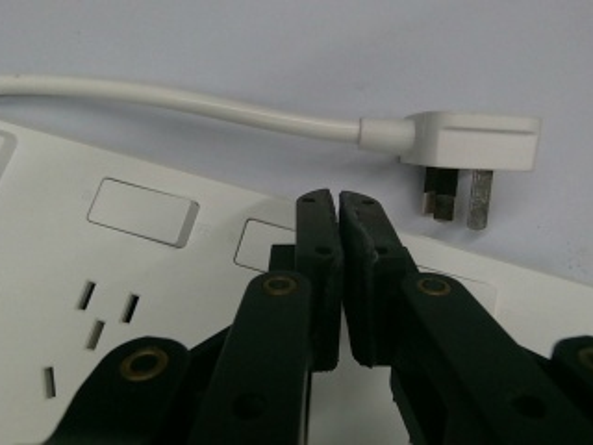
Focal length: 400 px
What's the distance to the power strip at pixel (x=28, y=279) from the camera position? approximately 11.2 cm
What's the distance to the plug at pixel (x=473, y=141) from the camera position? approximately 11.4 cm
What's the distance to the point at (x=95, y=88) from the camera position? approximately 13.9 cm
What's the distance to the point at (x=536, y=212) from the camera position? approximately 14.2 cm
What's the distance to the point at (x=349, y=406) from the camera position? approximately 10.5 cm
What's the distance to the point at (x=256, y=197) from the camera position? approximately 11.8 cm
